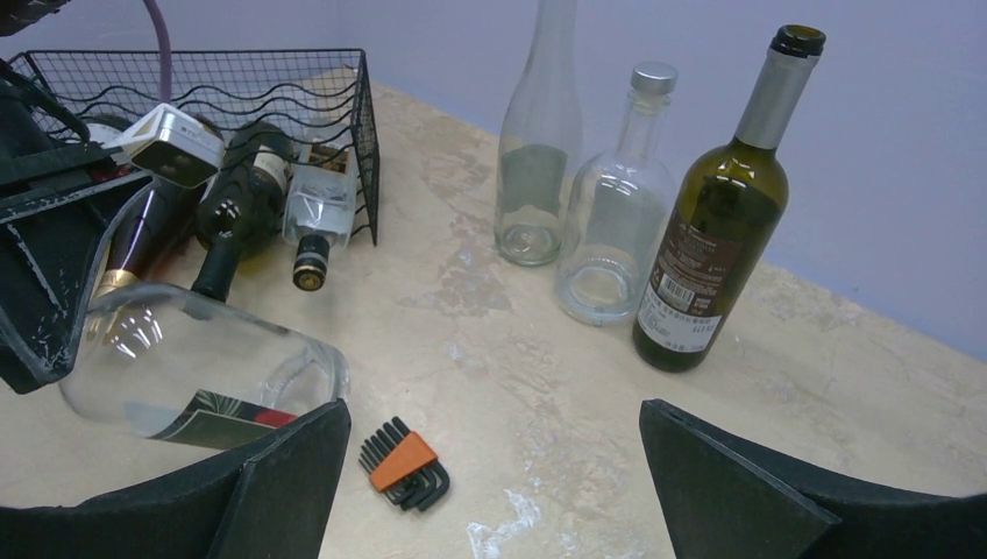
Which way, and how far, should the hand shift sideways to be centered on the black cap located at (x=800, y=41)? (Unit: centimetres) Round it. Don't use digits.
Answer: eighteen centimetres right
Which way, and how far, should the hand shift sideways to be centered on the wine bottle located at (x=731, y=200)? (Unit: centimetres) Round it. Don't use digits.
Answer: sixteen centimetres right
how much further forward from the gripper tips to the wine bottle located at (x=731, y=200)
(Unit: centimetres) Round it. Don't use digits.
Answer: twenty-one centimetres
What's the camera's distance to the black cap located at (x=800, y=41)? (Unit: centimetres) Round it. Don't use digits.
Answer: twenty-nine centimetres
